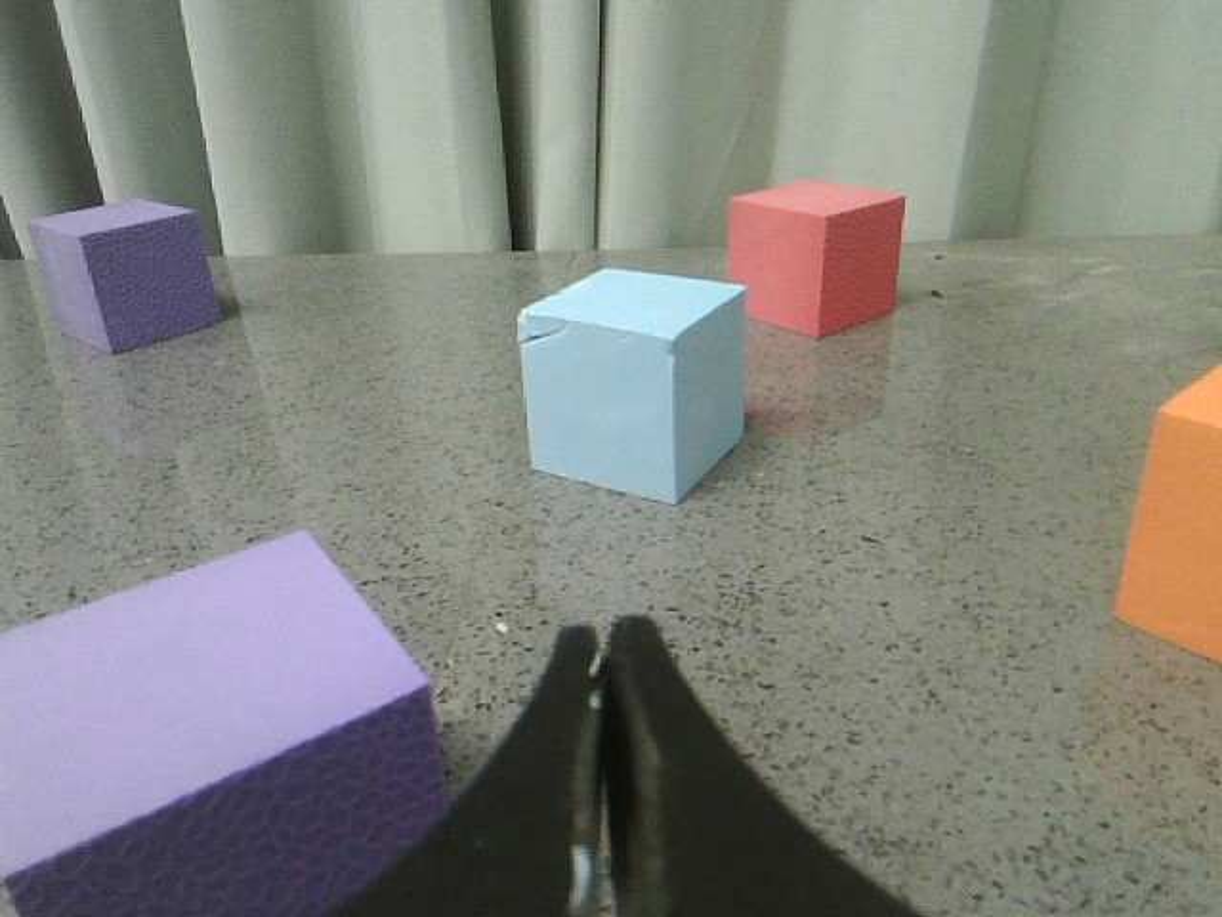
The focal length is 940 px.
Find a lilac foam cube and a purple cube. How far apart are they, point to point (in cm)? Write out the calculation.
Lilac foam cube: at (218, 726), depth ≈ 14.4 cm
Purple cube: at (125, 266), depth ≈ 46.3 cm
Difference across the image ≈ 21.7 cm
Depth difference = 46.3 − 14.4 = 31.9 cm
Distance = √(difference across the image² + depth difference²) = √(21.7² + 31.9²) = 38.6 cm
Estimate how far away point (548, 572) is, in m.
0.285
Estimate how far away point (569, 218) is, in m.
0.617
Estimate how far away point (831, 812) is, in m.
0.200
